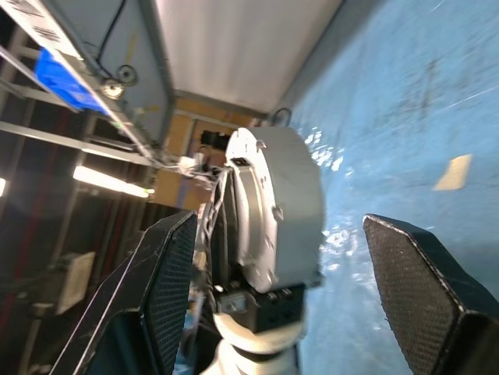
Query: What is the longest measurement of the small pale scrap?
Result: At its longest, the small pale scrap measures roughly 2.8 cm.
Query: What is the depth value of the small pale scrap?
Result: The camera is separated from the small pale scrap by 21.8 cm.
